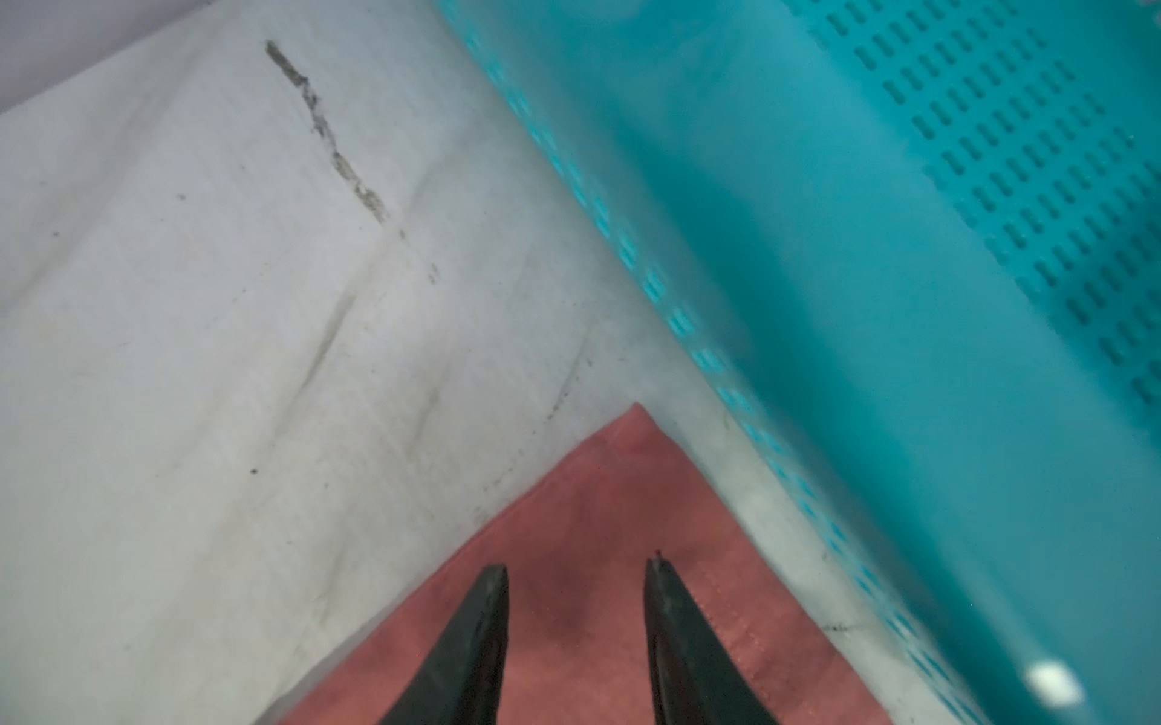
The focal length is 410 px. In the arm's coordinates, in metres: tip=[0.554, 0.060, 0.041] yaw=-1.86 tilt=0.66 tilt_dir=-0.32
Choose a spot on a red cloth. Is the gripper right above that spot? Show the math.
Red cloth: at (623, 502)
Spot straight below the gripper: (573, 563)
Error right in the picture: about 0.014 m
Error up in the picture: about 0.017 m
Picture right, in the arm's axes = (cos(yaw), sin(yaw)) = (cos(-1.86), sin(-1.86)) = (-0.285, -0.958)
Picture up, in the arm's axes = (-sin(yaw), cos(yaw)) = (0.958, -0.285)
Move = error right * picture right + error up * picture up = 0.014 * (-0.285, -0.958) + 0.017 * (0.958, -0.285) = (0.012, -0.018) m
Target = tip + move = (0.554, 0.060) + (0.012, -0.018) = (0.566, 0.042) m
Distance to move = sqrt(0.012^2 + (-0.018)^2) = 0.022 m
Lined up (within 0.02 m)? 0.022 >= 0.02, so no
